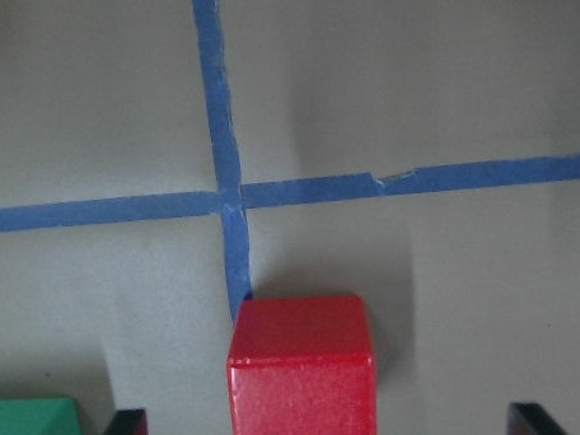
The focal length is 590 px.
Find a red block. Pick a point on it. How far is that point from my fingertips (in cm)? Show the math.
Where the fingertips would meet: at (323, 419), depth ≈ 16.0 cm
Red block: at (300, 374), depth ≈ 19.3 cm
Forward = object depth - fingertip depth = 19.3 - 16.0 = 3.3 cm
Right of the fingertips ≈ -0.5 cm
Down from the fingertips ≈ -0.3 cm
Total distance = √(forward² + right² + down²) = √(3.3² + (-0.5)² + (-0.3)²) = 3.4 cm
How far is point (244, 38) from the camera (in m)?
0.212
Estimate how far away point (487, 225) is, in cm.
22.5
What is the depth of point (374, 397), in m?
0.196
